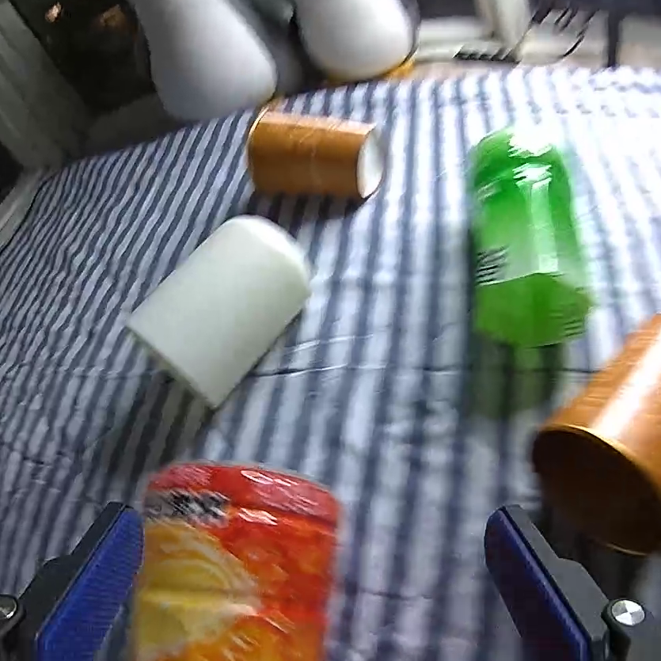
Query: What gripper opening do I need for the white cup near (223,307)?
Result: 6.9 cm
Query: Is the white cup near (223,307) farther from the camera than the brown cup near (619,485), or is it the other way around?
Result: the white cup
